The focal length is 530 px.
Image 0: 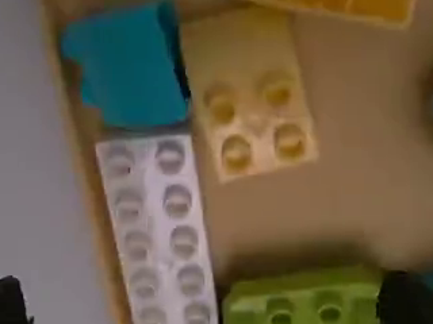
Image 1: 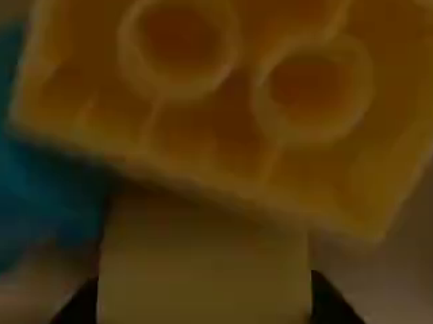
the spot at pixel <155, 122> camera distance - 6.3 centimetres
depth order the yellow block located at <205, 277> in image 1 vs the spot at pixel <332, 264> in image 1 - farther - the spot at pixel <332, 264> in image 1
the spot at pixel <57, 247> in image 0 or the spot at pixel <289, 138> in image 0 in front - the spot at pixel <289, 138> in image 0
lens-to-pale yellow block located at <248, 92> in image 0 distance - 15.5 centimetres
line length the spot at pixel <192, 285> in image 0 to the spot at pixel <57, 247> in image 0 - 5.3 centimetres
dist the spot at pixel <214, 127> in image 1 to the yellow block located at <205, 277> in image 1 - 2.2 centimetres
